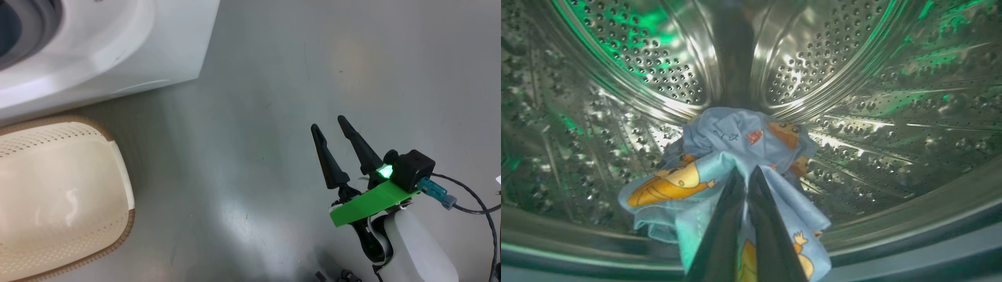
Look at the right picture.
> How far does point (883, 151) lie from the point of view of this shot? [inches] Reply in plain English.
The camera sees point (883, 151) at a depth of 10.1 inches.
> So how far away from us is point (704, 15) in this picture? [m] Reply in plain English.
In this image, the depth of point (704, 15) is roughly 0.265 metres.
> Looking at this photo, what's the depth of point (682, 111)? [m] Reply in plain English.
Relative to the camera, point (682, 111) sits at a depth of 0.369 metres.
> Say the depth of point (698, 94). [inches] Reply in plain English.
Looking through the camera, point (698, 94) is about 14.0 inches away.
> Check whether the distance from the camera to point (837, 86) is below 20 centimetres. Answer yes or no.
no
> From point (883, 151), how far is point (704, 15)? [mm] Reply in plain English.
The direct distance between point (883, 151) and point (704, 15) works out to 308 millimetres.
